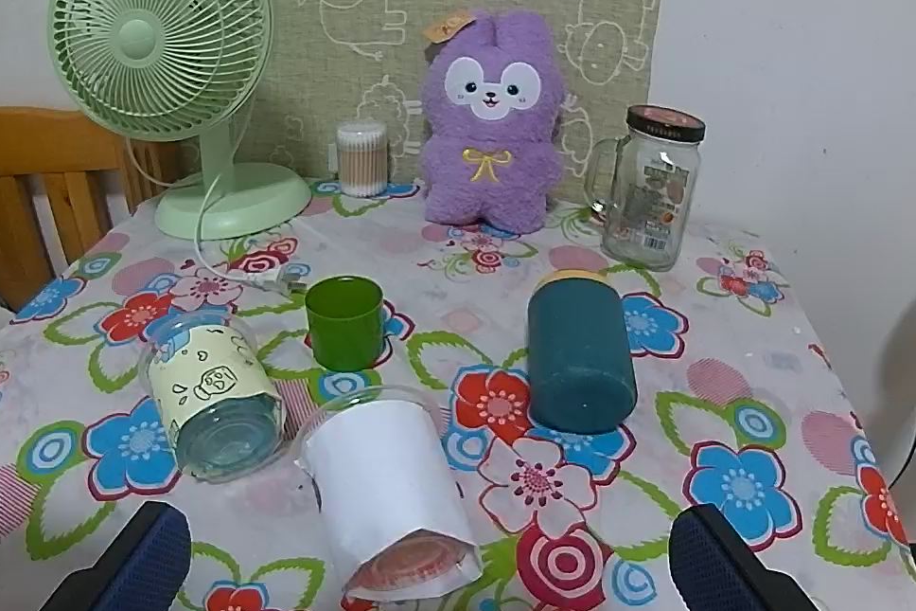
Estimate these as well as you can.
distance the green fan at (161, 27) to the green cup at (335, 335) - 12 inches
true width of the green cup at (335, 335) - 2 inches
